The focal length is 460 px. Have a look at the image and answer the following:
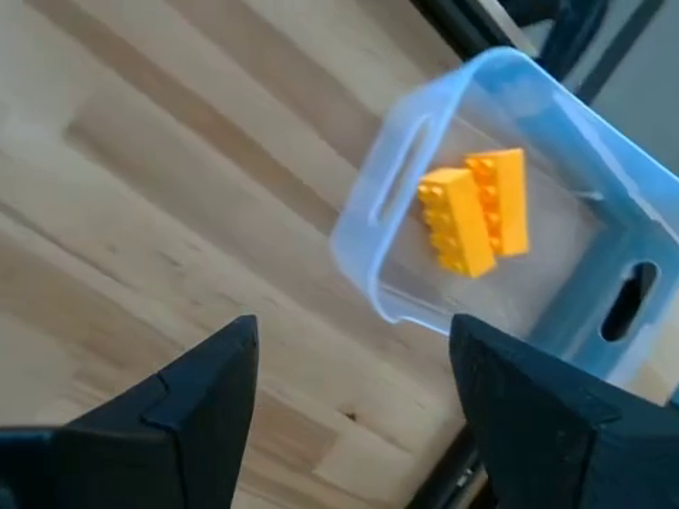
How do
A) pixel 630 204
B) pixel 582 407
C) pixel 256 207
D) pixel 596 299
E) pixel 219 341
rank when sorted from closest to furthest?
pixel 582 407 → pixel 219 341 → pixel 256 207 → pixel 630 204 → pixel 596 299

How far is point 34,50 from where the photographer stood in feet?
0.69

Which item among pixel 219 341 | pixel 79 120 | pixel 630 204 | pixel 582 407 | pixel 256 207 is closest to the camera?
pixel 582 407

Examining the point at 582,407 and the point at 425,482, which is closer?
the point at 582,407

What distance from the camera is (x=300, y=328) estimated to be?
28.8 cm

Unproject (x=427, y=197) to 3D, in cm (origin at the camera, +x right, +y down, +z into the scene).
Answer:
(5.3, -3.5, 28.3)

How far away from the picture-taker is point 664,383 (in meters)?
0.43

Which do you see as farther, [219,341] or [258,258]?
[258,258]

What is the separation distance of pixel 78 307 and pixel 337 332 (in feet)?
0.50

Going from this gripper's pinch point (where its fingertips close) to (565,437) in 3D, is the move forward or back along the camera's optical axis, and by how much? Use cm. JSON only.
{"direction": "back", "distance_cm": 4.2}

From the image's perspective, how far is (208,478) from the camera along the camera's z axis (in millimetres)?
70

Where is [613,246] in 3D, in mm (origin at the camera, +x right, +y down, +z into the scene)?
(204, -6, 352)

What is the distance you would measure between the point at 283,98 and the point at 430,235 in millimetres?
128

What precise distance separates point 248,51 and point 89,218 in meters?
0.12

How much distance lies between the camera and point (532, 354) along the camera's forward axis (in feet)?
0.28

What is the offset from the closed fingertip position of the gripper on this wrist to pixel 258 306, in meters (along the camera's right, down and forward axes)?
(-0.054, 0.012, 0.166)

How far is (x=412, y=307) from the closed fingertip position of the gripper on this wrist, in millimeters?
211

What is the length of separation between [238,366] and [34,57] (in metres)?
0.21

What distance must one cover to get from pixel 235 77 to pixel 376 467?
10.93 inches

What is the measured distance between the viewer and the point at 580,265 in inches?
14.26

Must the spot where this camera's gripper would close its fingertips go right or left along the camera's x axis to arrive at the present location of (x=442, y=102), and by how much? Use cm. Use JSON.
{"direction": "right", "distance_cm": 4.5}

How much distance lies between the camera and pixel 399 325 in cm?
31.5

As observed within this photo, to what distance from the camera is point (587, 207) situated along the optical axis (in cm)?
35.3

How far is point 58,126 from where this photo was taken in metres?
0.22

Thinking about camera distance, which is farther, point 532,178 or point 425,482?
point 425,482

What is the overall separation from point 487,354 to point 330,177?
0.662ft

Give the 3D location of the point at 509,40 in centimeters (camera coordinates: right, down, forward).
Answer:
(10.6, -13.4, 29.1)
